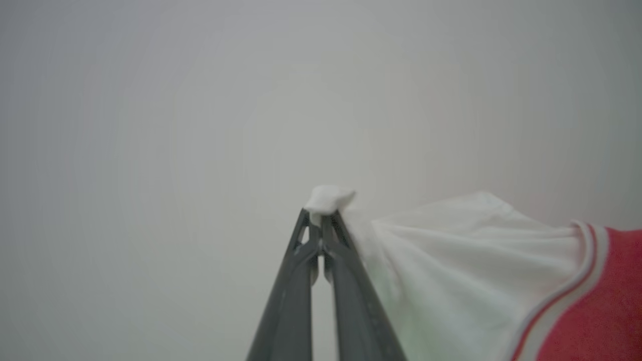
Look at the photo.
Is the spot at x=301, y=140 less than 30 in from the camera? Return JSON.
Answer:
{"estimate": true}
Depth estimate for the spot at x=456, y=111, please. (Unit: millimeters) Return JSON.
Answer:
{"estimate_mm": 453}
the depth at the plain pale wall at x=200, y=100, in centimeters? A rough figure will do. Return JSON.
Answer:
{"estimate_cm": 40}
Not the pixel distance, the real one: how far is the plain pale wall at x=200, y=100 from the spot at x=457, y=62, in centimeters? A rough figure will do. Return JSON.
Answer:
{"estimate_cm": 46}
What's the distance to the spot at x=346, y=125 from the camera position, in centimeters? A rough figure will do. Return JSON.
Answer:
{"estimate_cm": 44}
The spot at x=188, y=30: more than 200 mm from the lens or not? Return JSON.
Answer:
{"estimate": true}
